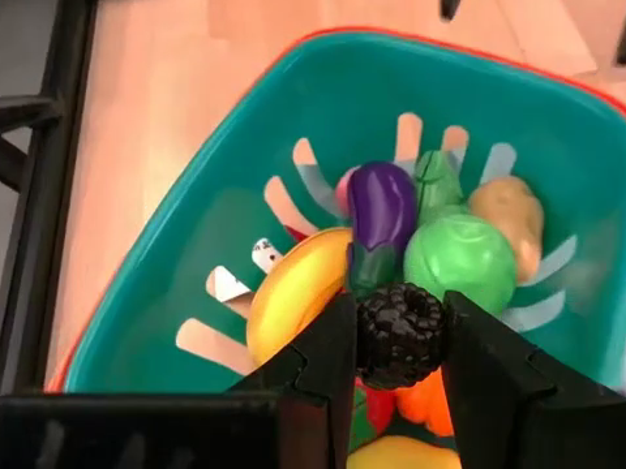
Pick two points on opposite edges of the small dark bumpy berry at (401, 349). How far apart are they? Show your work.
True size ≈ 2.3 cm
Endpoints: (400, 386), (403, 283)
Apparent size = sqrt((403 - 400)^2 + (386 - 283)^2) = 103 px
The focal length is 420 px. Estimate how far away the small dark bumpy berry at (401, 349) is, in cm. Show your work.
Distance from the camera = focal length * true size / apparent size = 420 * 2.3 / 103 = 9.4 cm
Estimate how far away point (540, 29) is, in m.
0.319
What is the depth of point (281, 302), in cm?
20.9
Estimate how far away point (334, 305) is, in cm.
9.4
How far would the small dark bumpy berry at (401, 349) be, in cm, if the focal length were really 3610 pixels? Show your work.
Distance from the camera = focal length * true size / apparent size = 3610 * 2.3 / 103 = 80.6 cm
